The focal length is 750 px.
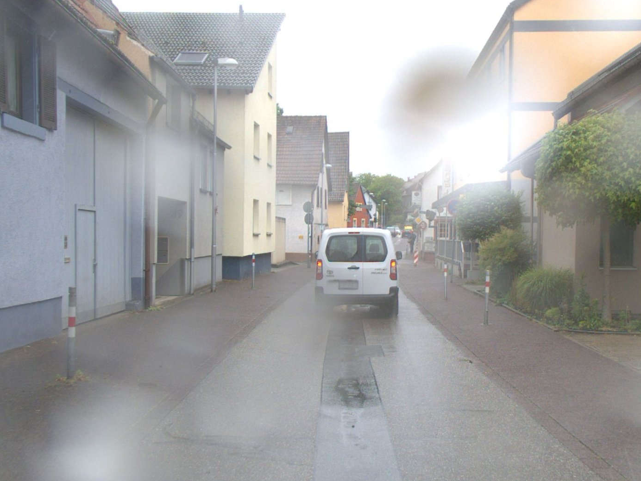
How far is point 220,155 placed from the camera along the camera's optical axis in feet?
81.0

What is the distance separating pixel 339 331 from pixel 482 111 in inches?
867

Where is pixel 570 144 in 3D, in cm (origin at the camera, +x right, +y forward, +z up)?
(454, 1333, 166)

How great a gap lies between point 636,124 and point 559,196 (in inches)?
71.6

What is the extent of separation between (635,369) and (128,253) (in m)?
10.5

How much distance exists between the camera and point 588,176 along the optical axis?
1308 centimetres

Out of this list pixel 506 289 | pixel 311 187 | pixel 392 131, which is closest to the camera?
pixel 506 289

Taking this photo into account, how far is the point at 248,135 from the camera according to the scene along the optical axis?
27.1 meters

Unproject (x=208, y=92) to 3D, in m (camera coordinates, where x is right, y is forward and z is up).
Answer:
(-3.92, 26.72, 4.95)

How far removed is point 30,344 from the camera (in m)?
10.3

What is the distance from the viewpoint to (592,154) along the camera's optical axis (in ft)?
43.0

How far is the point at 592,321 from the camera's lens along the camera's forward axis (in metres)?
13.2

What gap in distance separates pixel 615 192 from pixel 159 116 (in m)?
9.41

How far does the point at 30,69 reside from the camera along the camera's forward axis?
34.4ft

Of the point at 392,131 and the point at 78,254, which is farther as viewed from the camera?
the point at 392,131

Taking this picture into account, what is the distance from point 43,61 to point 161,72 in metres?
6.51

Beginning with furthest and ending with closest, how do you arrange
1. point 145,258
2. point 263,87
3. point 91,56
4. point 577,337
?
point 263,87 > point 145,258 > point 91,56 > point 577,337

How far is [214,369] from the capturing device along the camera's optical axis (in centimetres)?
907

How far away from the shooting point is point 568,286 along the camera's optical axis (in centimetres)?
1582

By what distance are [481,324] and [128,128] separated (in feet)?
25.5

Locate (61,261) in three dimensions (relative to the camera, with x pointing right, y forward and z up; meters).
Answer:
(-3.85, 11.42, -0.30)

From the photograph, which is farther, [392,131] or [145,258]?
[392,131]

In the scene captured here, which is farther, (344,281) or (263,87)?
(263,87)
